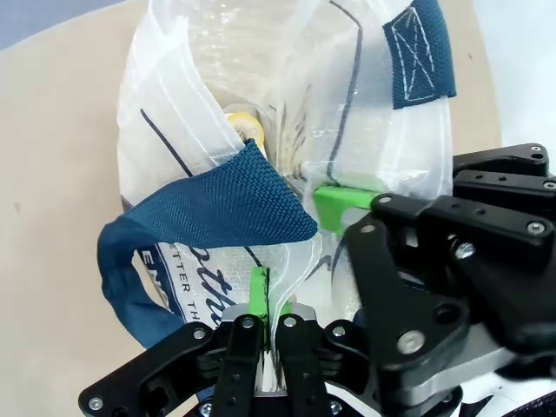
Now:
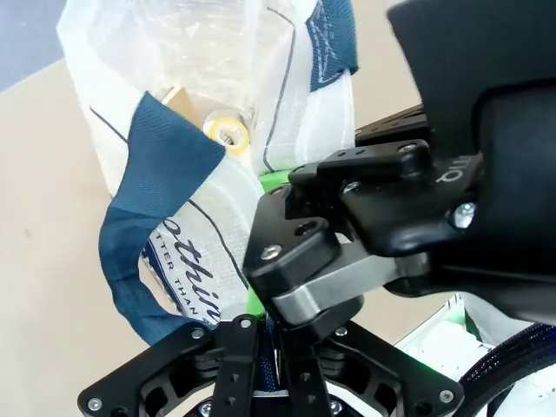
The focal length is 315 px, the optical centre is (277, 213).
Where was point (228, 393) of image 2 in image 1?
on the gripper
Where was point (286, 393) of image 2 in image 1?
on the gripper
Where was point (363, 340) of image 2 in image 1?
on the gripper
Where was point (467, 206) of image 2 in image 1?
out of view
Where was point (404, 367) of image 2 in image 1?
on the gripper
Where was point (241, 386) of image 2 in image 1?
on the gripper
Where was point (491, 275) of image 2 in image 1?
on the gripper
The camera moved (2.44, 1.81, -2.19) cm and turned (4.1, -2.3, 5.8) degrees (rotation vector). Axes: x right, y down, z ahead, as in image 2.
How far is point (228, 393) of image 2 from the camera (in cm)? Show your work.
In image 1: it moves with the camera, so can't triangulate
Depth by eye ≈ 7.4 cm
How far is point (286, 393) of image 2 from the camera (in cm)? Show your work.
In image 1: it moves with the camera, so can't triangulate
Depth by eye ≈ 7.9 cm
